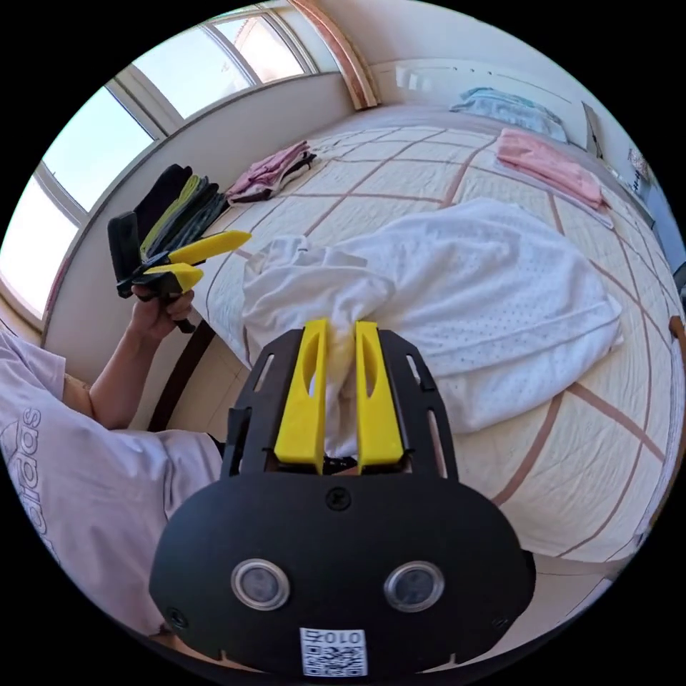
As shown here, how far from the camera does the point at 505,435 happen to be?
12.5 cm

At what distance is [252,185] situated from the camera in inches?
16.87

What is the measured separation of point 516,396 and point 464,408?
4.8cm

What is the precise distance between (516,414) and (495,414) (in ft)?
0.064

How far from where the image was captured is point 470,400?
141mm

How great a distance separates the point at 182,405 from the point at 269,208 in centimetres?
145.4

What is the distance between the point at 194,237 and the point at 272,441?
855 mm

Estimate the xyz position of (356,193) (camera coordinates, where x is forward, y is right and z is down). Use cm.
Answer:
(30.5, 2.4, -29.1)

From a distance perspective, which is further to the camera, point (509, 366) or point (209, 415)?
point (209, 415)

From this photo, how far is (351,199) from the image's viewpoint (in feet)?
0.975

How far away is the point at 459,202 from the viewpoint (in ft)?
0.727

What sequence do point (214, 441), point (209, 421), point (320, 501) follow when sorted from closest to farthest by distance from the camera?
point (320, 501) → point (214, 441) → point (209, 421)

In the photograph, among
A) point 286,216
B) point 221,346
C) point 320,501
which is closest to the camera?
point 320,501

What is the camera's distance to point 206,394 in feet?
3.606

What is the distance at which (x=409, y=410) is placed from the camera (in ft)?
0.236

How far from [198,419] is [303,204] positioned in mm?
1334

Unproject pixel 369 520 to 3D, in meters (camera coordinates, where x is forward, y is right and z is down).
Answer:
(0.040, 0.007, 0.044)

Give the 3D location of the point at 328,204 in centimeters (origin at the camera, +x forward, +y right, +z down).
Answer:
(31.5, -2.8, -27.3)

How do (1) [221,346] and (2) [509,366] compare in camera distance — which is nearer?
(2) [509,366]

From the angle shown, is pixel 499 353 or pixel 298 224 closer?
pixel 499 353

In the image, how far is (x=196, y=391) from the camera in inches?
45.25

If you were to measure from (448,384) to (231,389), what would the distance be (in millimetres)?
1154

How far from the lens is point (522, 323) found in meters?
0.132
